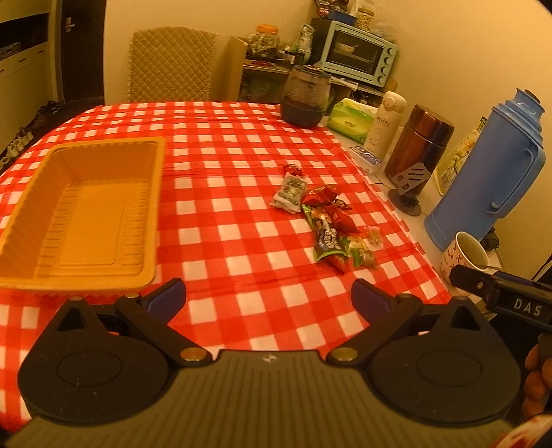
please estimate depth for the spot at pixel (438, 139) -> approximately 46.5 centimeters
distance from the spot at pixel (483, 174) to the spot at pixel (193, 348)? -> approximately 49.3 centimeters
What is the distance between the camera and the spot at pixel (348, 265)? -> approximately 35.5 centimeters
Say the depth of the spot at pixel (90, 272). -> approximately 26.0 centimeters
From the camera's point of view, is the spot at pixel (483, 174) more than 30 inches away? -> no
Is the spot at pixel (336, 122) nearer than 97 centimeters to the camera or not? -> yes
